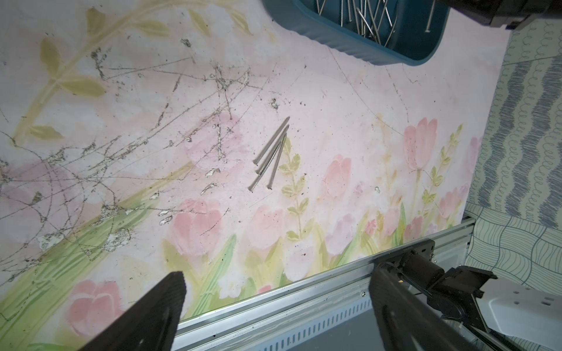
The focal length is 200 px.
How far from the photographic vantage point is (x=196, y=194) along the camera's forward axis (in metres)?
0.24

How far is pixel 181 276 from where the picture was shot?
0.316 ft

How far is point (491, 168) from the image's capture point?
1.787ft

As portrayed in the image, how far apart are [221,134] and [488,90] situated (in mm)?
617

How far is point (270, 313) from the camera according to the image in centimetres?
32.6

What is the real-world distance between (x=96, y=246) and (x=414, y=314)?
0.28 m

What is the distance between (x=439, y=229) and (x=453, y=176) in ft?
0.43

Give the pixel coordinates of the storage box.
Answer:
(318, 29)

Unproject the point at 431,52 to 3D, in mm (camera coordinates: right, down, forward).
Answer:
(199, -143, 253)

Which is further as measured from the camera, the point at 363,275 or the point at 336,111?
the point at 363,275

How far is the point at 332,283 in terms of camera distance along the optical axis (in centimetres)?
37.5

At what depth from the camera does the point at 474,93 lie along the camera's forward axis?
0.43m

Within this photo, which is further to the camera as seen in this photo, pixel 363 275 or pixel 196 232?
pixel 363 275

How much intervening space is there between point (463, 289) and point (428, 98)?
12.59 inches

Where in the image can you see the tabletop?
(334, 91)

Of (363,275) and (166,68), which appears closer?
(166,68)

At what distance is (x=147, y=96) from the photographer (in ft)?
0.64

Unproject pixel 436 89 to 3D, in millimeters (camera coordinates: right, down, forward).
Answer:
(308, -146, 379)

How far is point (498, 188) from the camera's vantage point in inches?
21.02
